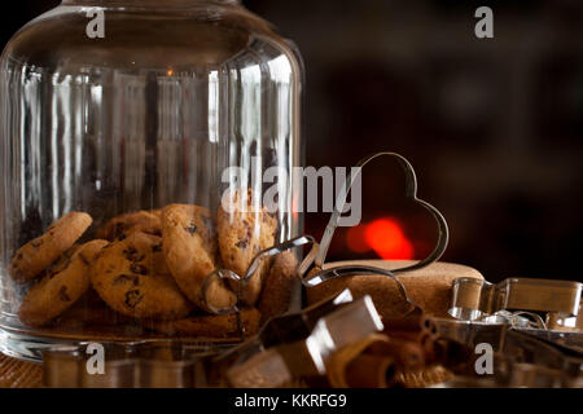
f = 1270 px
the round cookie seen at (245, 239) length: 6 centimeters.
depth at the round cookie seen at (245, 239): 63 centimeters.
